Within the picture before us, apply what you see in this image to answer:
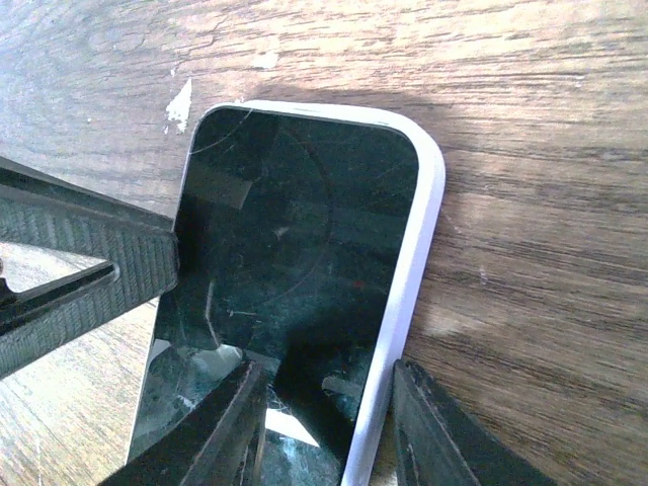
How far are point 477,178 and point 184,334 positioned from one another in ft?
0.295

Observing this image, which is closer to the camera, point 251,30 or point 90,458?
point 251,30

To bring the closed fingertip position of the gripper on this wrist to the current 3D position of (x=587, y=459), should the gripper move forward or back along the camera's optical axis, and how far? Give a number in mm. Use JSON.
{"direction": "back", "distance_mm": 18}

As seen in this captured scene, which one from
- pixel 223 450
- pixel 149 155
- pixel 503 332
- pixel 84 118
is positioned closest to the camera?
pixel 223 450

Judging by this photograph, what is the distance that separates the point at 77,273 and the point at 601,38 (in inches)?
5.92

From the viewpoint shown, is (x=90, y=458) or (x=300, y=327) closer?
(x=300, y=327)

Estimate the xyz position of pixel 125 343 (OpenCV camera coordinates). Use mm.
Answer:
(-82, 42, 163)

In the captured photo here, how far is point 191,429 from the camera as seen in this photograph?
6.1 centimetres

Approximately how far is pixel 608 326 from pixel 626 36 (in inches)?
2.22

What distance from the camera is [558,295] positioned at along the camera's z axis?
0.265ft

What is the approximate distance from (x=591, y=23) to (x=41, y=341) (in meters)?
0.142

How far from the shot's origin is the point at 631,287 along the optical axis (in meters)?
0.074

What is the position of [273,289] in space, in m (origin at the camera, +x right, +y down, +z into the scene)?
(-0.012, 0.012, 0.100)

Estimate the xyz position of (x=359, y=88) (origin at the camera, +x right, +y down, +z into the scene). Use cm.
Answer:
(1.0, -4.2, 10.8)

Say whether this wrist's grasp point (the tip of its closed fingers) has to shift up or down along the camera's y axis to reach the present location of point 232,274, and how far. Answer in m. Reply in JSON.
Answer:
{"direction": "up", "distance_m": 0.026}

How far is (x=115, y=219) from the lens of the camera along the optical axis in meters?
0.100

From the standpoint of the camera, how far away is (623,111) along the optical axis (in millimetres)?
76

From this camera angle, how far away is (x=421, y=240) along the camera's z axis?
85 millimetres

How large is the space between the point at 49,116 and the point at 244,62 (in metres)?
0.143

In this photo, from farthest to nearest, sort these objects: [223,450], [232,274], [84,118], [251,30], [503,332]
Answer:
[84,118] → [251,30] → [232,274] → [503,332] → [223,450]

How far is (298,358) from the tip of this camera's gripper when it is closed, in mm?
10

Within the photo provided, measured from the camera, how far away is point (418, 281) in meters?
0.090

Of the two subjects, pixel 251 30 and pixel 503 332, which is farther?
pixel 251 30

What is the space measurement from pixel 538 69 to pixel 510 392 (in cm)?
7.0

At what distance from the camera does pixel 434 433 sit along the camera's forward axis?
0.064 metres

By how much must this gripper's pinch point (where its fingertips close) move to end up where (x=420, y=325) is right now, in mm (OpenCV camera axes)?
(22, -14, 1)

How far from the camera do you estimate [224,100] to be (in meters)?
0.136
